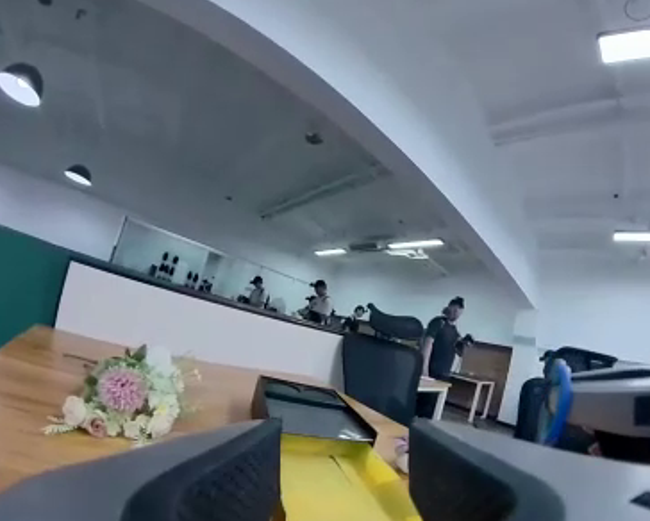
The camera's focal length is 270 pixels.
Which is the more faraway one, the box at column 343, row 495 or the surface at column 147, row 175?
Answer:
the surface at column 147, row 175
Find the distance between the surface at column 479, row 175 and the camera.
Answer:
approx. 237.2 cm
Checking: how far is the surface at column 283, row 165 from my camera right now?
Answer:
approx. 423.3 cm
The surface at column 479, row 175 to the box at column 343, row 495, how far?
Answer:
approx. 280.1 cm
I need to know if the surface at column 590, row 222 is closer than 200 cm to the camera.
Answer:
no
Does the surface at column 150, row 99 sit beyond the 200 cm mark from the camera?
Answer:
yes
